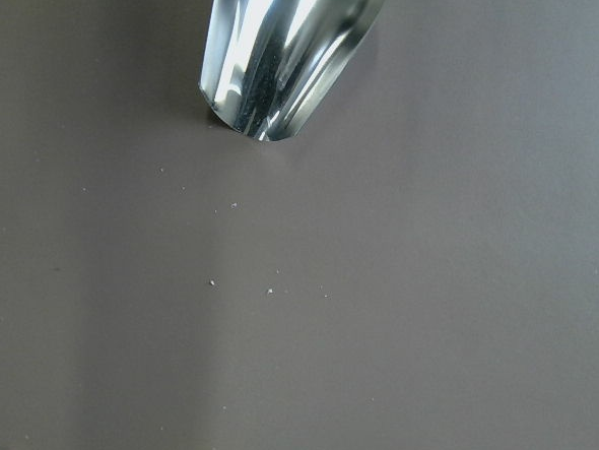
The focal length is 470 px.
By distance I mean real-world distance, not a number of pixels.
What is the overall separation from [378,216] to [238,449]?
7.47 inches

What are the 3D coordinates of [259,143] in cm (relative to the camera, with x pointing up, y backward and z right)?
(5.5, -31.6, -2.7)

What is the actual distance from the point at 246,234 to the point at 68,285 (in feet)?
0.42

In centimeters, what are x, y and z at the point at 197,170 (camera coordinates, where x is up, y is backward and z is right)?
(3.7, -31.7, -6.9)

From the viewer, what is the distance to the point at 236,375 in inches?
12.83

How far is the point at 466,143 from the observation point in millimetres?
317

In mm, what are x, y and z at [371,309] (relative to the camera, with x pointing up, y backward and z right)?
(-58, -324, 49)

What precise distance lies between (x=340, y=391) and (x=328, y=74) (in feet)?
0.70

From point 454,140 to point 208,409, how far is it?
25.0 centimetres

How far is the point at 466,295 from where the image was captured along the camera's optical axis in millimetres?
324

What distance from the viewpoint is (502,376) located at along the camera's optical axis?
0.33 meters

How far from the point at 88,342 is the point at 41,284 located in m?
0.05

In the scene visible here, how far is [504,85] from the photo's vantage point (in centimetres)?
31.5

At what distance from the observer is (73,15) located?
0.31 metres

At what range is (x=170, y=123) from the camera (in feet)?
1.03

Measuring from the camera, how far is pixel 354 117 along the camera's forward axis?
31.6 cm

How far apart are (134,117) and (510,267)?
0.27 m

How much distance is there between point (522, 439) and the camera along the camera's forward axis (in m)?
0.33
